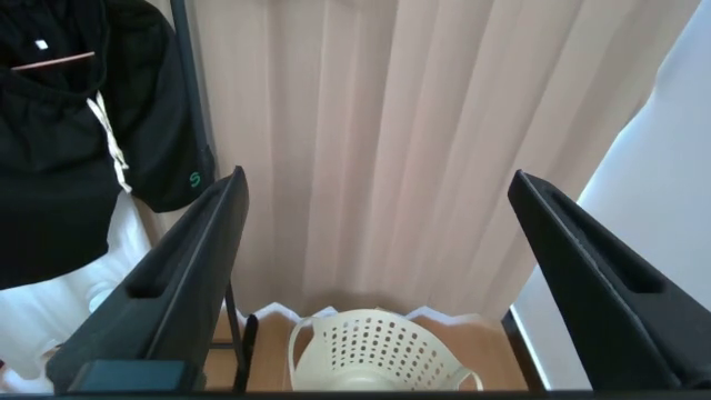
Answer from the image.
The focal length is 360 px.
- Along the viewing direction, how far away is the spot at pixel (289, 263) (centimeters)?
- 119.1 centimeters
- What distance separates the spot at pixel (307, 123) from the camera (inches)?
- 34.6 inches
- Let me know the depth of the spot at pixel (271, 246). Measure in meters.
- 1.133 meters
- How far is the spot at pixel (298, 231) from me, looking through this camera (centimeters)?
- 112.2 centimeters
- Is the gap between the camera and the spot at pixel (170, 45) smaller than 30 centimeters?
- no
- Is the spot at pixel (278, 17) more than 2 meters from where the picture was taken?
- no
